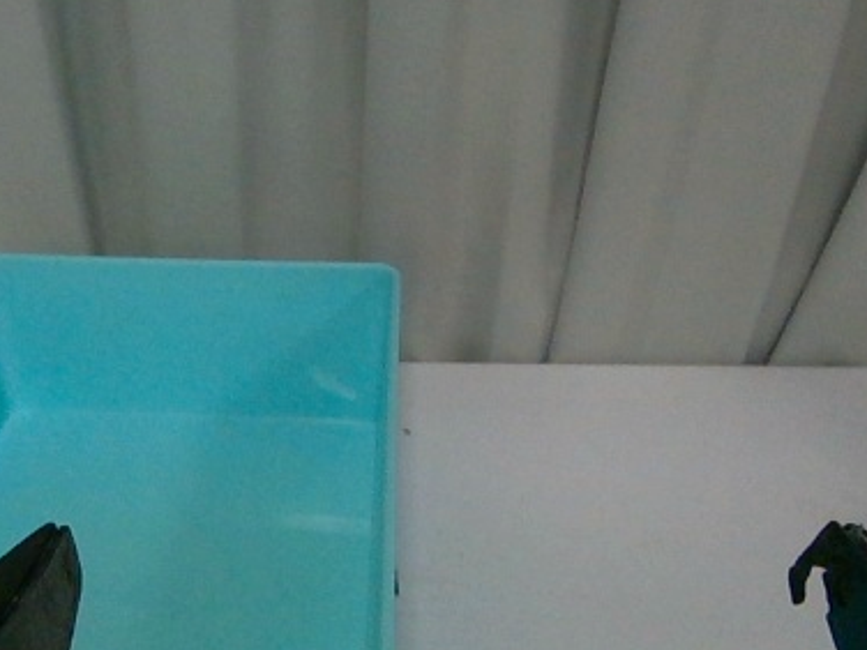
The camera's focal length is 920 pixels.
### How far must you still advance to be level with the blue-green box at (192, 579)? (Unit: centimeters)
About 24.4 cm

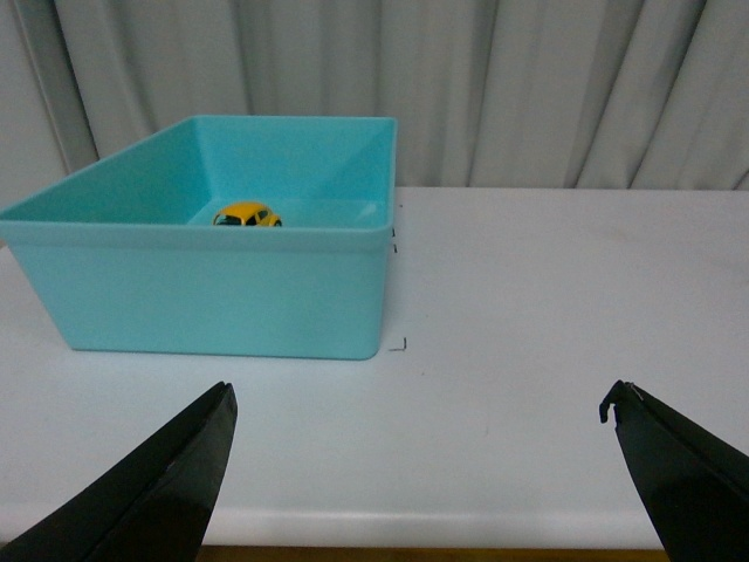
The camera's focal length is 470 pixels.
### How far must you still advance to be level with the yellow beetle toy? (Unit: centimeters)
About 38.2 cm

